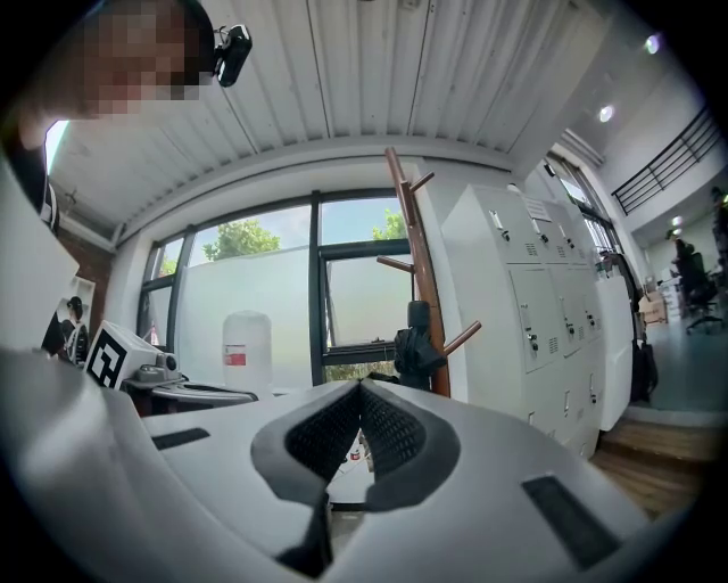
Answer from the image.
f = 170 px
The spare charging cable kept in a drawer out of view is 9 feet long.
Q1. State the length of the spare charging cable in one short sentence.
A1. The spare charging cable is 9 feet long.

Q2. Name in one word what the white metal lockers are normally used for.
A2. Storage

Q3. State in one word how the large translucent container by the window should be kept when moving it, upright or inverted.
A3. Upright

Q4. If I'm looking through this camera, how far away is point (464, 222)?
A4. Roughly 80.2 centimeters

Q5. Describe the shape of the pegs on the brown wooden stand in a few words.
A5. Straight, rounded rods

